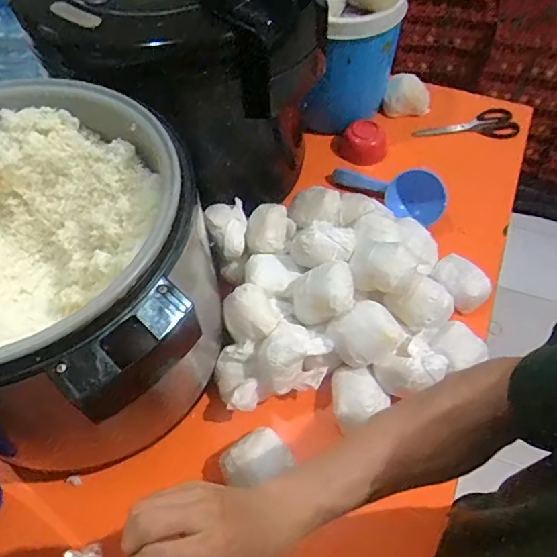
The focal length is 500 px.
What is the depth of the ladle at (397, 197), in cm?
82.8
